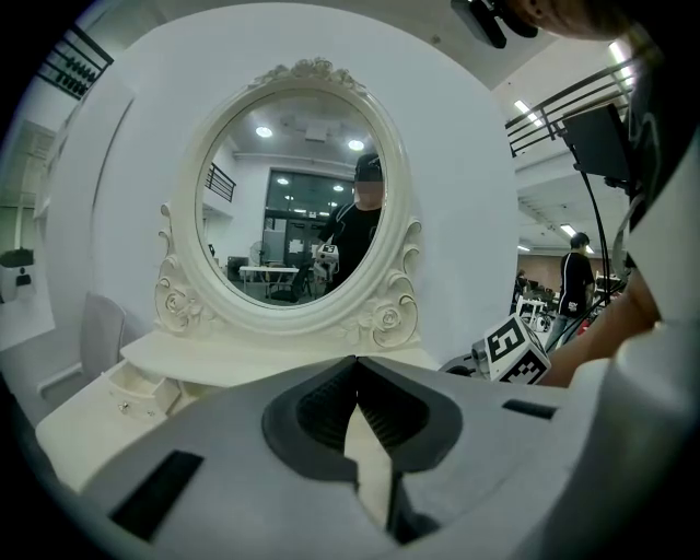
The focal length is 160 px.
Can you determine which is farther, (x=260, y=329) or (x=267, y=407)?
(x=260, y=329)

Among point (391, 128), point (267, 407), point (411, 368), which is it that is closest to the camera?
point (267, 407)

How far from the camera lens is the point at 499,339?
0.563 feet

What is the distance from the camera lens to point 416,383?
0.068 meters

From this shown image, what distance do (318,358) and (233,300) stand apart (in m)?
0.227

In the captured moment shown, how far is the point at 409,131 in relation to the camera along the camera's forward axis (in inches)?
14.06

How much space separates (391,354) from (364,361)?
0.329 meters

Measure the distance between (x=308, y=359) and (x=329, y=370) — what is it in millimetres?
299

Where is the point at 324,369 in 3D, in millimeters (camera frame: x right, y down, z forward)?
(-16, 52, 86)

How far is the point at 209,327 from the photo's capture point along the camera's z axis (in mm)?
305

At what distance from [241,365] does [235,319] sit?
9.6cm

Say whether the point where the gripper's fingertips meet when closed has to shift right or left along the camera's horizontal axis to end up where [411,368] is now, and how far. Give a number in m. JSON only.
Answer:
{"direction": "right", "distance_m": 0.028}

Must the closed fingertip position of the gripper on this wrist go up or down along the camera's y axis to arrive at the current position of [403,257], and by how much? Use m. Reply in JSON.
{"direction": "up", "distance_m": 0.098}

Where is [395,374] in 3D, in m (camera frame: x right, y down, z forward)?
(0.023, 0.052, 0.079)

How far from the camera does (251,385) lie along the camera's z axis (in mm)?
64

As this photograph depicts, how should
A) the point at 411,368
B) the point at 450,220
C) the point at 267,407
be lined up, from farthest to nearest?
the point at 450,220, the point at 411,368, the point at 267,407

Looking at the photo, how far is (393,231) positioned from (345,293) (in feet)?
0.552

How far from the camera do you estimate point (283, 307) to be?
349 millimetres

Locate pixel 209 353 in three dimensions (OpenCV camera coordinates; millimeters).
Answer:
(-318, 171, 282)

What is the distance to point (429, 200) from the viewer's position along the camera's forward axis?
391 millimetres

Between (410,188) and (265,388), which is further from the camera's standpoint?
(410,188)

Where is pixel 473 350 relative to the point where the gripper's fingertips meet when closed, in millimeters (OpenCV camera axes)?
(178, 60, 99)

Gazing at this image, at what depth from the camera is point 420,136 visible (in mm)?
364

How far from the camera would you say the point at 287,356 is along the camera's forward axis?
339 millimetres

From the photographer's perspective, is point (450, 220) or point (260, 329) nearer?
point (260, 329)

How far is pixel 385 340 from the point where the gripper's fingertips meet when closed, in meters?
0.298

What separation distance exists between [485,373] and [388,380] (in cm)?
21.2
